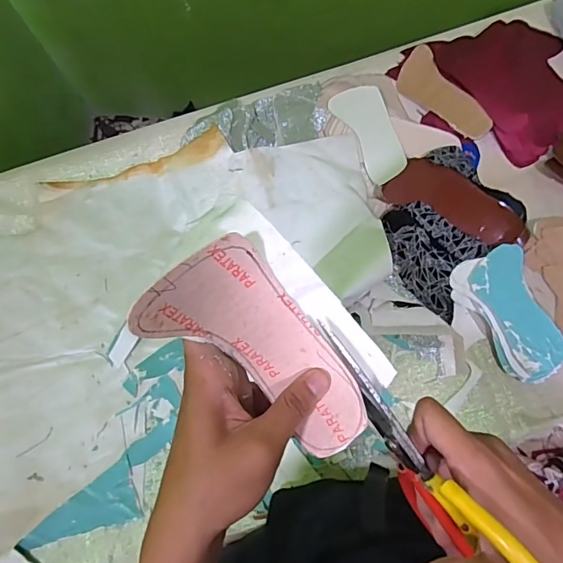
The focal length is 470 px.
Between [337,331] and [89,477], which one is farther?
[89,477]

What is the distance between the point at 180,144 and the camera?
713mm

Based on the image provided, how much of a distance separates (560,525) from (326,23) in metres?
1.106

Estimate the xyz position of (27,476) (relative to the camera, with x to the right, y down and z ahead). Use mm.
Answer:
(-334, 256, 612)

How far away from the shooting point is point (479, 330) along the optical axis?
0.646m

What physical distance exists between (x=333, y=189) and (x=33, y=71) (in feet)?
3.245

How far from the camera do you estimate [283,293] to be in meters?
0.273

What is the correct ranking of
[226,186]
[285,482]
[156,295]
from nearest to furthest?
[156,295] → [285,482] → [226,186]

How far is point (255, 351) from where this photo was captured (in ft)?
0.922

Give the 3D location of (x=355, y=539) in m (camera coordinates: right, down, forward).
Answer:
(0.065, 0.225, 0.409)

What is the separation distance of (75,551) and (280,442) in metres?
0.515

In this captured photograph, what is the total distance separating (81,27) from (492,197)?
1.114m

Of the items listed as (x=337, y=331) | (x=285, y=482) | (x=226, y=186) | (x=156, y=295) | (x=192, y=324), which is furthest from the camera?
(x=226, y=186)

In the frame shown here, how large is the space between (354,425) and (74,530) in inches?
20.43

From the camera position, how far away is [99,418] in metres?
0.637

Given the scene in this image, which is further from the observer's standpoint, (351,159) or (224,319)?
(351,159)

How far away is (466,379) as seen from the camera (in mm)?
635

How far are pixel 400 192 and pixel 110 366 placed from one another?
0.478 m

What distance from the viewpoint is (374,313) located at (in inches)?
25.32

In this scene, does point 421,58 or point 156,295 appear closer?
point 156,295

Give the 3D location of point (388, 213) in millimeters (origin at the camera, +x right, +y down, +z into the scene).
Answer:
(155, -99, 674)

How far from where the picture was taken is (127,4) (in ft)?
3.560

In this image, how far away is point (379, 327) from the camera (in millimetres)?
634
